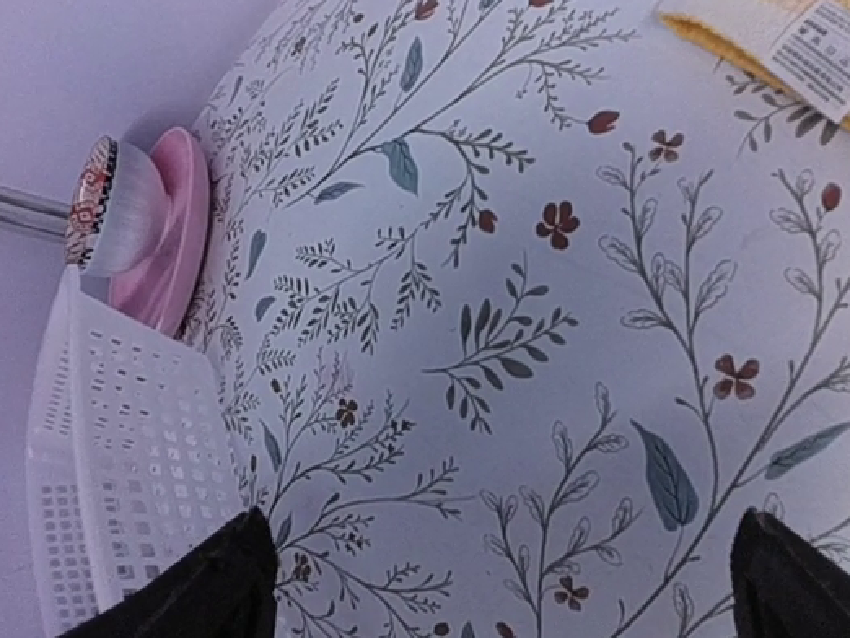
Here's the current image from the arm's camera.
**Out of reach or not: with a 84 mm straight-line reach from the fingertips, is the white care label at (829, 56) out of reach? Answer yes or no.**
yes

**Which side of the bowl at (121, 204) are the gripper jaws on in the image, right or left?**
right

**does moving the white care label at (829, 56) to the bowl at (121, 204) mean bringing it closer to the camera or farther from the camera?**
farther

